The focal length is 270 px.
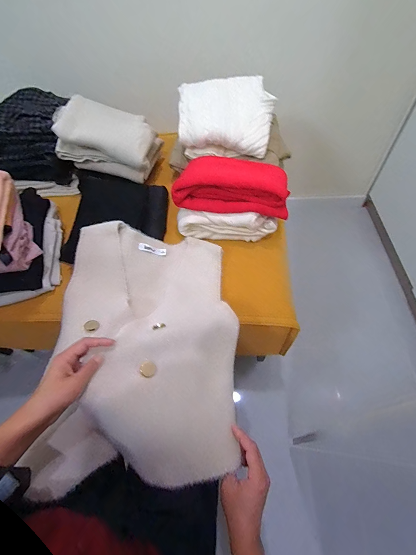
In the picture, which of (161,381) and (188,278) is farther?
(188,278)

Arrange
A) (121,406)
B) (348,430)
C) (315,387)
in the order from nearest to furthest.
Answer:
(121,406) < (348,430) < (315,387)

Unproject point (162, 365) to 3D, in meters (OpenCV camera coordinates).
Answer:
(-0.074, 0.143, 0.434)

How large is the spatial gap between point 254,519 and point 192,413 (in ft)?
0.501

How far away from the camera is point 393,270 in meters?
0.976

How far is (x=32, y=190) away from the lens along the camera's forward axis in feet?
2.071

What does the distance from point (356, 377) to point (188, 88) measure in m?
0.997

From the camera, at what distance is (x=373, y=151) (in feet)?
3.291

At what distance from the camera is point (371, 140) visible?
98.9cm

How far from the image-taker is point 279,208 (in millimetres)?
557

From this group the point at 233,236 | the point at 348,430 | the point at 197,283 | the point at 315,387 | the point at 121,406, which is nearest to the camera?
the point at 121,406

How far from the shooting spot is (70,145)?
0.649 metres

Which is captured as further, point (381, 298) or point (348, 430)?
point (381, 298)

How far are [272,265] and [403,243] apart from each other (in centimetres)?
66.8

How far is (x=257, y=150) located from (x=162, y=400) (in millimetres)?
592

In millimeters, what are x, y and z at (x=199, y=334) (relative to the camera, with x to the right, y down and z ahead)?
(-16, 102, 474)

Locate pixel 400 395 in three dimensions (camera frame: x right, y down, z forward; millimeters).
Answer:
(583, 358, 802)

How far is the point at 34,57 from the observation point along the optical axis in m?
1.036

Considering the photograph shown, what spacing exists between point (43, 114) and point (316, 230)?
1045mm

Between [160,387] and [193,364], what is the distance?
6.4 centimetres

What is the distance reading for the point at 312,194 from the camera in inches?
45.18

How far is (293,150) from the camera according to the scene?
3.694 ft

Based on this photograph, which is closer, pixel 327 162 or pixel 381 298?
pixel 381 298
